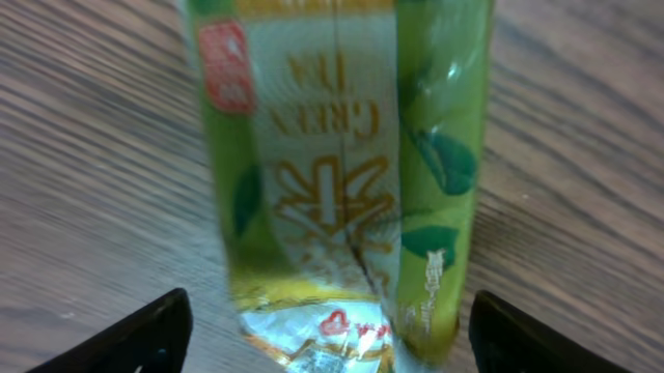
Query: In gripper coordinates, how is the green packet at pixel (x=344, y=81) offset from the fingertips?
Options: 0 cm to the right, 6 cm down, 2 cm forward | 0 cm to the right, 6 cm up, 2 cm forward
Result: 0 cm to the right, 6 cm up, 2 cm forward
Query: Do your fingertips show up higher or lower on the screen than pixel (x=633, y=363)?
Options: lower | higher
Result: higher
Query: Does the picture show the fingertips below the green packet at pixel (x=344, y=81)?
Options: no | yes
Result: yes
